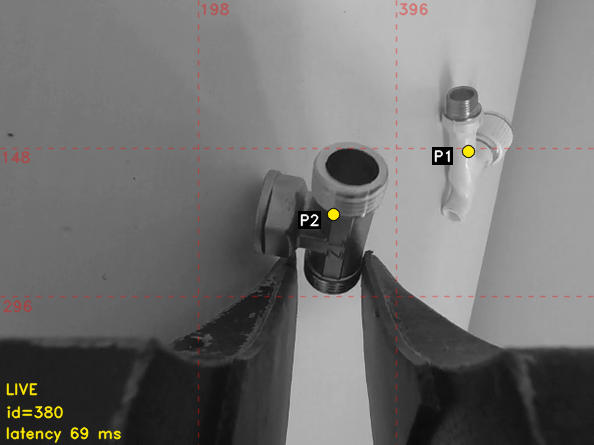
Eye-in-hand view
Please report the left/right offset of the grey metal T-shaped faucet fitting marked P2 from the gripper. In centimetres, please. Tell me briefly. That's 0.1cm right.
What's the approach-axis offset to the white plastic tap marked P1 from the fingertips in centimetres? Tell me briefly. Around 14.1cm forward.
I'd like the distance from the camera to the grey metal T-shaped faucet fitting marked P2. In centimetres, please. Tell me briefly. Its depth is about 11.5cm.
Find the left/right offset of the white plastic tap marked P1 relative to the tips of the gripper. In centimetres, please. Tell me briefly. 9.7cm right, approximately.
